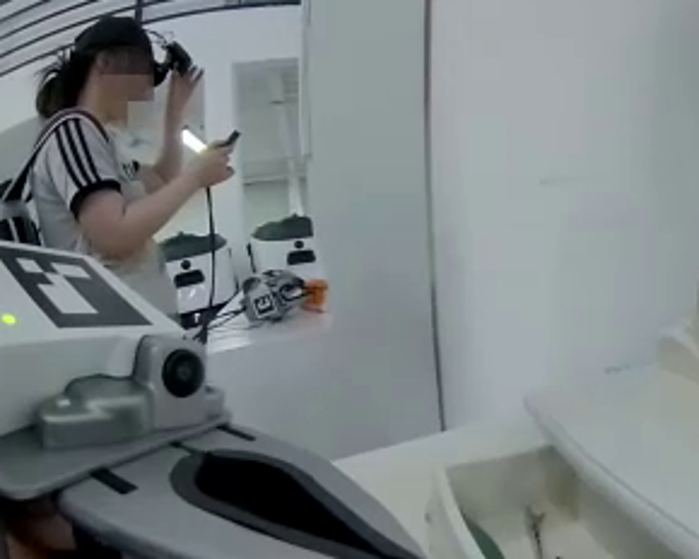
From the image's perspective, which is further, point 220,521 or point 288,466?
point 288,466

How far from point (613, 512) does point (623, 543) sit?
0.021 m

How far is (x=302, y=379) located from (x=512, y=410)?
522 mm

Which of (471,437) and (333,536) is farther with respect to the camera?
(471,437)

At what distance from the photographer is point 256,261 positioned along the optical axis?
235.7 cm

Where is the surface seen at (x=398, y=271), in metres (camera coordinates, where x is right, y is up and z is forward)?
(0.109, 0.021, 0.858)

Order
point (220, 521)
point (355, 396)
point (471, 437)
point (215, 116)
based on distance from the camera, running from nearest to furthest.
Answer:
point (220, 521) < point (471, 437) < point (355, 396) < point (215, 116)

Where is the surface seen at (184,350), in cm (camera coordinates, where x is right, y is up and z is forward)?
(-6.1, -2.3, 13.9)

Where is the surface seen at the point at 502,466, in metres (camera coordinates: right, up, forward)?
(0.086, -0.110, 0.185)

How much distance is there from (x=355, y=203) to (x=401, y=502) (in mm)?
672

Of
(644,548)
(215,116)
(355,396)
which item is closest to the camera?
(644,548)

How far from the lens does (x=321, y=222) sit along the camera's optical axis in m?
0.840

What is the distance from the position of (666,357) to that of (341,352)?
0.742 meters

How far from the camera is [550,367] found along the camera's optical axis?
41.0 cm

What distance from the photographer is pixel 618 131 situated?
29.1 cm

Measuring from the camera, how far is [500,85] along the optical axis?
515 millimetres

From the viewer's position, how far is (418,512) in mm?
236

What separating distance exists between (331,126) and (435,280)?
398mm

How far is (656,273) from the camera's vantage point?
9.58 inches

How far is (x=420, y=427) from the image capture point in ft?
2.993

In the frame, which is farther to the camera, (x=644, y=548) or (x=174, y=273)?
(x=174, y=273)

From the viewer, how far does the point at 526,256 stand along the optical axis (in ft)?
1.516

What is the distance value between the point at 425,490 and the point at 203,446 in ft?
0.662
